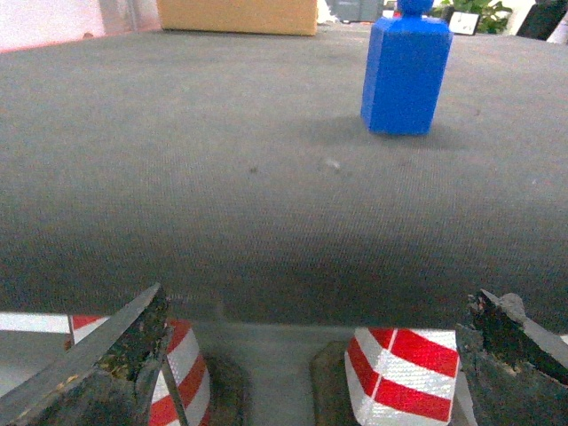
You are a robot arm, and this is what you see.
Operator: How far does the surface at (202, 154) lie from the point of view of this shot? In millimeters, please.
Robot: 236 millimeters.
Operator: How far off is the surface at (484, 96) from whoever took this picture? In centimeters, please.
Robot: 41.0 centimeters.
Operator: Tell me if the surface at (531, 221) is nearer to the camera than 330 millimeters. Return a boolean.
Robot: True
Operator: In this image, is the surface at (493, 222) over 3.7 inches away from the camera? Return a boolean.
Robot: True
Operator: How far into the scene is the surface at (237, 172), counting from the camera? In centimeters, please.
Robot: 21.7 centimeters.
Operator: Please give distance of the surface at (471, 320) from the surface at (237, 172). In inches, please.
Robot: 6.1 inches.
